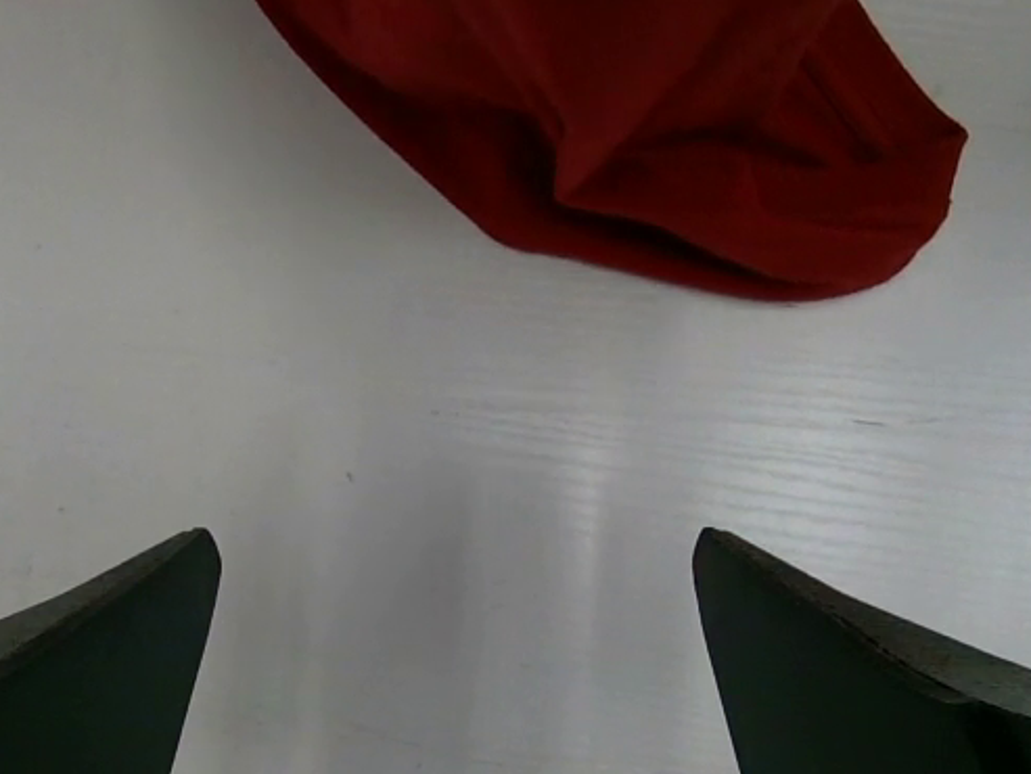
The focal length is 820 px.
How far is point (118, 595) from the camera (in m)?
0.111
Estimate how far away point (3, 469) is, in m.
0.279
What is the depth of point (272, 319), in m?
0.275
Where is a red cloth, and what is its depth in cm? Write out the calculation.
Position in the image: (691, 114)
Edges: (364, 120), (950, 120)
Size in the image = 950 − 364 = 586 px
Real size ≈ 19.1 cm
Depth = focal length × real size / size in the image = 820 × 19.1 / 586 = 26.7 cm
